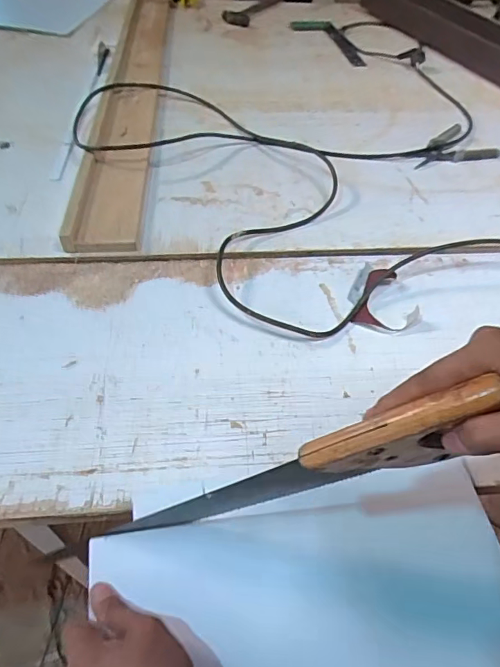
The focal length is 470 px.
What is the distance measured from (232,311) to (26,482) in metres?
0.313

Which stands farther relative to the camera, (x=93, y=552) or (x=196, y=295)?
(x=196, y=295)

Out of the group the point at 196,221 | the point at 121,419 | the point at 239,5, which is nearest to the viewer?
the point at 121,419

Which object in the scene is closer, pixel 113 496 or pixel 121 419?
pixel 113 496

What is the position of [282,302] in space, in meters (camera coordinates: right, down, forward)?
(0.044, -0.042, 0.640)

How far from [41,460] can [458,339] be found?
52.9cm

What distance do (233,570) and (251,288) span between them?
0.365 metres

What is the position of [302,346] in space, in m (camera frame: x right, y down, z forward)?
(0.069, 0.017, 0.600)

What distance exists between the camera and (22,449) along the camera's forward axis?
0.495m

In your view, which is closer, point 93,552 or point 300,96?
point 93,552

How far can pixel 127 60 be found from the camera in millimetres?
1119

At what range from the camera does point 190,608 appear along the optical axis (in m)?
0.387

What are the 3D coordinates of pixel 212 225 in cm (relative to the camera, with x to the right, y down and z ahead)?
(-5.8, -16.6, 72.0)

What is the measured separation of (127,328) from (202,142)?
449mm

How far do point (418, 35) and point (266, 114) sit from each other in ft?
1.995

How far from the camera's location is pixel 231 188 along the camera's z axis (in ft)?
2.700

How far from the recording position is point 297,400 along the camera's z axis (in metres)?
0.544

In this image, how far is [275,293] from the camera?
65.3cm

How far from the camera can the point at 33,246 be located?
2.288ft

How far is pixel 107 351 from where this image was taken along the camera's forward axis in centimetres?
58.5

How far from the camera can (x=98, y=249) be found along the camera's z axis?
691 millimetres

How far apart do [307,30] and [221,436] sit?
133.0 centimetres

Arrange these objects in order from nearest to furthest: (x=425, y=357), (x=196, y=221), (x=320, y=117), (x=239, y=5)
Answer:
(x=425, y=357)
(x=196, y=221)
(x=320, y=117)
(x=239, y=5)
